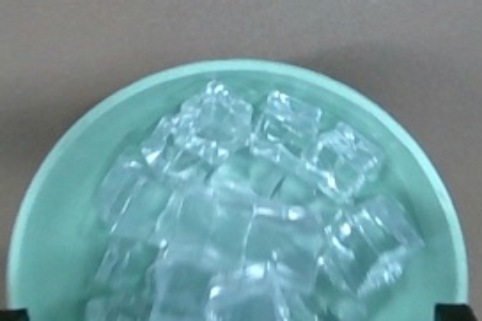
> Which way should the camera turn, left or right, for the ice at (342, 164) to still be visible after whatever is at the centre of the current view has left the frame?
A) left B) right
B
> Pulling the ice toward the side edge of the photo it's closest to: right or left?
A) left B) right
B
